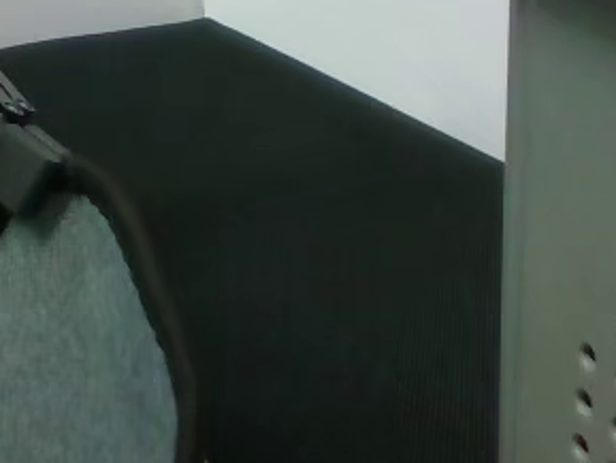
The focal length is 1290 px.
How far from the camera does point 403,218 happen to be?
25.29 inches

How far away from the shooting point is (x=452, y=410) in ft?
1.64

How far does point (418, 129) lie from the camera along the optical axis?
2.418 feet

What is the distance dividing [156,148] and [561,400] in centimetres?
44.0

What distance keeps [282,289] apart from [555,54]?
32.2 centimetres

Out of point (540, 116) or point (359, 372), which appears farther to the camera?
point (359, 372)

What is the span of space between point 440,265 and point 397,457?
14.8 cm

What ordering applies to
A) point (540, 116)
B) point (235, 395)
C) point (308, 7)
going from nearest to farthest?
point (540, 116)
point (235, 395)
point (308, 7)

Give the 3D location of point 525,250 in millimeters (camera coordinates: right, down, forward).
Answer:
(50, 4, 300)

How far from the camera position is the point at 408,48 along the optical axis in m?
0.70

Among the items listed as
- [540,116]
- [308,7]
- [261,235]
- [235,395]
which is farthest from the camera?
[308,7]

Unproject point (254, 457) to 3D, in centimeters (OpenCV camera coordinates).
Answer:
(-1.9, 8.2, 46.8)

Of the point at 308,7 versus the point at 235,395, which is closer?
the point at 235,395

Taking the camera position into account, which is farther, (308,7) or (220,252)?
(308,7)

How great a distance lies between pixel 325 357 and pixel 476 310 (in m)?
0.08

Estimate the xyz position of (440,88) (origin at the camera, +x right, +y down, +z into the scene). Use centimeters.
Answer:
(7.1, -7.6, 69.1)

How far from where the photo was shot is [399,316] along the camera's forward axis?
1.835 feet

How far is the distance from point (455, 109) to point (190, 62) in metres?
0.22

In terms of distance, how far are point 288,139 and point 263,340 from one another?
0.21 m

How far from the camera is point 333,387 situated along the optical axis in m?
0.51

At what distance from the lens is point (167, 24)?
0.88 meters

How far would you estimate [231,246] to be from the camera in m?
0.61

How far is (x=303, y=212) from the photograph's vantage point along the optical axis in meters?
0.65
